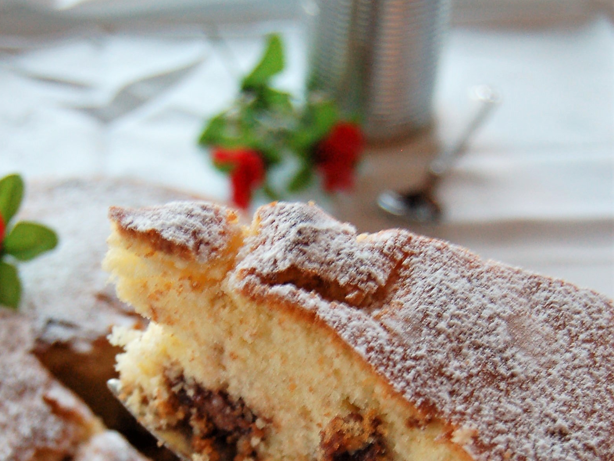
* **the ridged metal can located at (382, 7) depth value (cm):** 62
